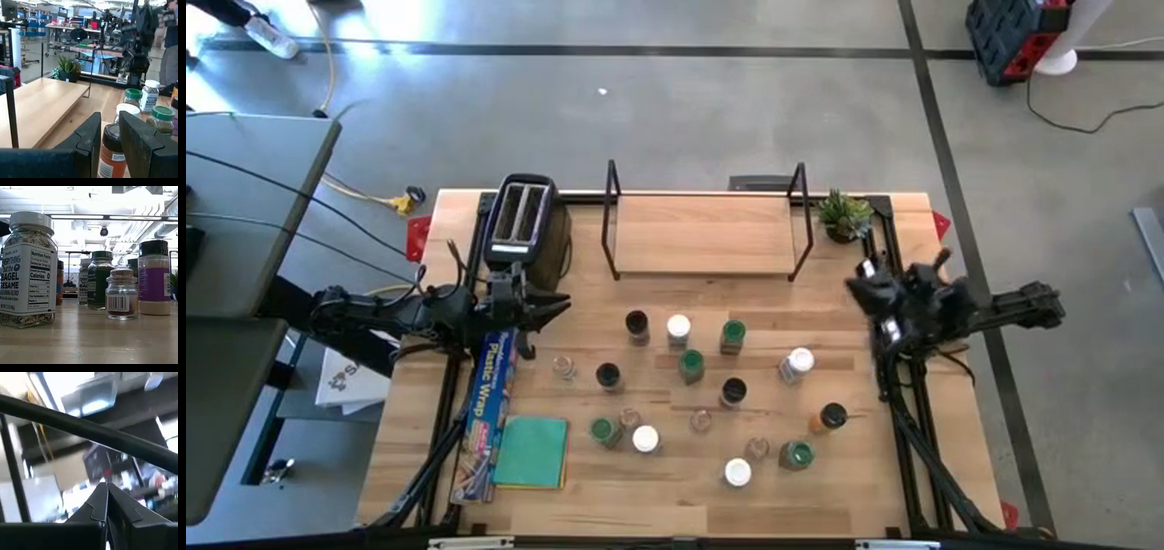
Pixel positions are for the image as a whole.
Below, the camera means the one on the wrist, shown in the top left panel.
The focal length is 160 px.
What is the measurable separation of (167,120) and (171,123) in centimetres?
1.3

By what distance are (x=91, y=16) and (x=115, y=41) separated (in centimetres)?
177.2

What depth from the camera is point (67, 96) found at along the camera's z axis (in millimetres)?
491

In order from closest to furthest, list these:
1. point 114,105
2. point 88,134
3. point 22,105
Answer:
point 88,134 → point 22,105 → point 114,105

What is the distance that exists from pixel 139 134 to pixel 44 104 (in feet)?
1.27

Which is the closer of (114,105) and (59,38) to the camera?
(114,105)

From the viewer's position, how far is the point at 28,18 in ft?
12.80

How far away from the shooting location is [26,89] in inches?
20.09

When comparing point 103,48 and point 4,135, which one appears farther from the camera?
point 103,48

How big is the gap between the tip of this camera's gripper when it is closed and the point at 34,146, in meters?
0.22

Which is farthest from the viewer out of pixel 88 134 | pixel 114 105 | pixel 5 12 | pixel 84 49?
pixel 5 12

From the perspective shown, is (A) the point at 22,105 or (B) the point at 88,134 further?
(A) the point at 22,105

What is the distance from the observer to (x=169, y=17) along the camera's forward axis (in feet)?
1.71

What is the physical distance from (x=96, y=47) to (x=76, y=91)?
170.2 cm

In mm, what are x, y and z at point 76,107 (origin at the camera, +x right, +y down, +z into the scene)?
(-41, 60, 531)

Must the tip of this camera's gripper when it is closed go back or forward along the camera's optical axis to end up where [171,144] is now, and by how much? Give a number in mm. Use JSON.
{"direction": "back", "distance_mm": 49}

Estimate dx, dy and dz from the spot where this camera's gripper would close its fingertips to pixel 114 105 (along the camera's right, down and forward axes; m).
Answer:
(0.079, 0.040, 0.453)

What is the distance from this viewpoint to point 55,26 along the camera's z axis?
12.905 feet

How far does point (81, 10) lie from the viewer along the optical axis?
3944mm

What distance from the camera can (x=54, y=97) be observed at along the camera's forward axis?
47.4 centimetres

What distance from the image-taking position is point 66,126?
0.42 metres

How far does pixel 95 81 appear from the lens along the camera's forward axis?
78.1 centimetres

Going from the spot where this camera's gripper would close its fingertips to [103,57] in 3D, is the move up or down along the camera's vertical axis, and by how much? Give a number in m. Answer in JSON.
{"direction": "up", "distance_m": 0.440}

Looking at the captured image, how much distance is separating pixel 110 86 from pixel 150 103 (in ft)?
0.89

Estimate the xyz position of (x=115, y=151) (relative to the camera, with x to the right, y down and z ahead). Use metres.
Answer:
(0.038, 0.088, 0.225)

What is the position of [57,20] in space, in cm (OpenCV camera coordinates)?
(-76.2, -169.5, 398.7)

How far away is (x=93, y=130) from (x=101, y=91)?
61.0cm
